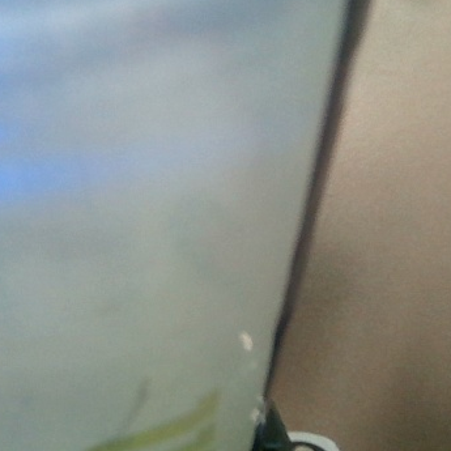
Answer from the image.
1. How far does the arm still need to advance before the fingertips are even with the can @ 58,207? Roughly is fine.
About 9 centimeters.
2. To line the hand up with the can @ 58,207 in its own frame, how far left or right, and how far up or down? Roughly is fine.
4 centimeters to the left, 6 centimeters up.
